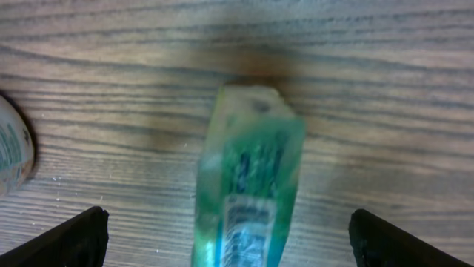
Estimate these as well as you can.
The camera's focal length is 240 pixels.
Q: In image terms, is the bottle located at [17, 149] left of the end effector? (Y/N)
A: Y
Q: How much reach is still needed along the approach axis to get level with the bottle located at [17, 149]? Measure in millimetres. Just the number.
A: 32
Q: Would you say the end effector should go up or down, in its camera view, to point directly at the bottle located at [17, 149]?
A: up
